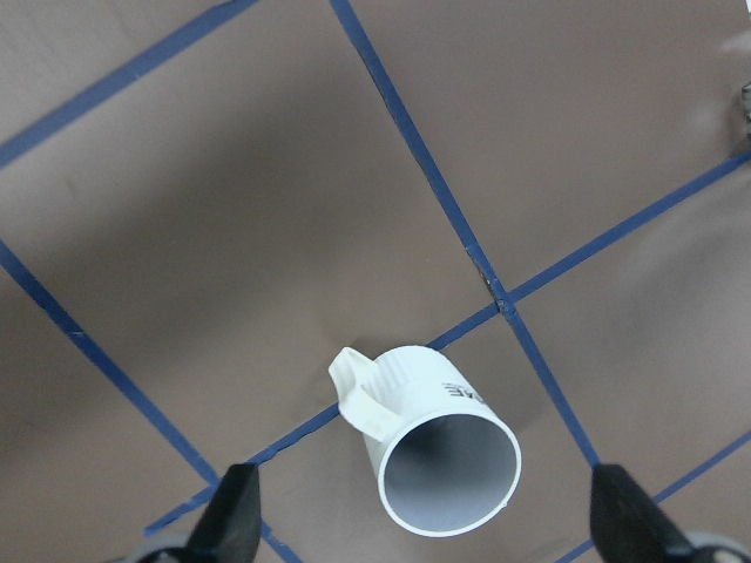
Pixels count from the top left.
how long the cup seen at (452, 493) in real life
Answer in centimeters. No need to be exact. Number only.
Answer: 13
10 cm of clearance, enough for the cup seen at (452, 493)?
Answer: Yes.
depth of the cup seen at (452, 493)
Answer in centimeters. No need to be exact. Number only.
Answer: 35
